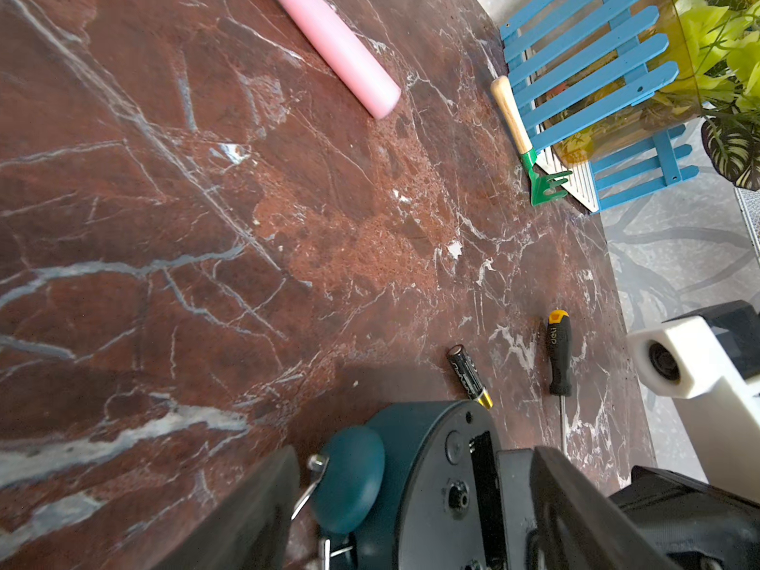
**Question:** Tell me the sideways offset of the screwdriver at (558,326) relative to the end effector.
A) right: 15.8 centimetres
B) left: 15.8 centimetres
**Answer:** A

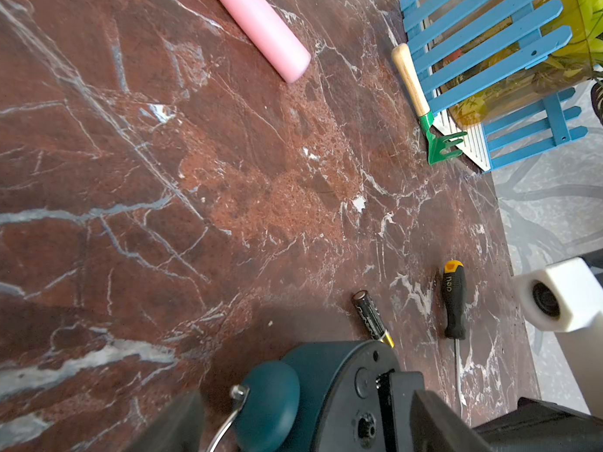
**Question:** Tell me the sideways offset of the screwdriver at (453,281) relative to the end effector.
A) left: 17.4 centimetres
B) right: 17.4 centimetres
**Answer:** B

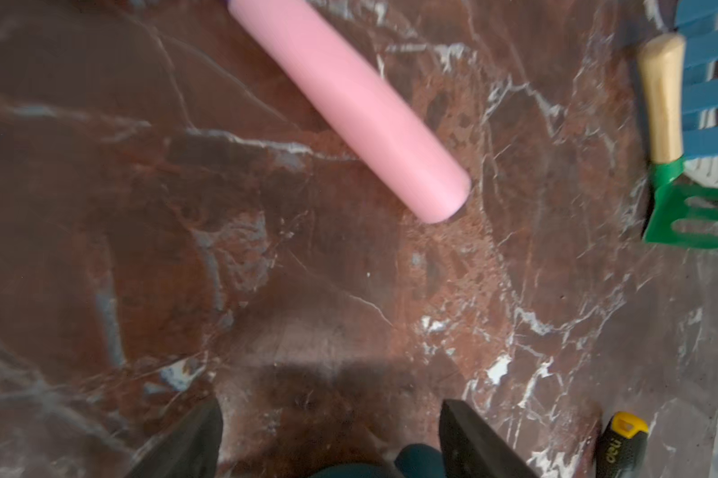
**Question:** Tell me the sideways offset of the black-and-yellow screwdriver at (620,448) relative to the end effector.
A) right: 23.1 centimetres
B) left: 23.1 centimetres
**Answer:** A

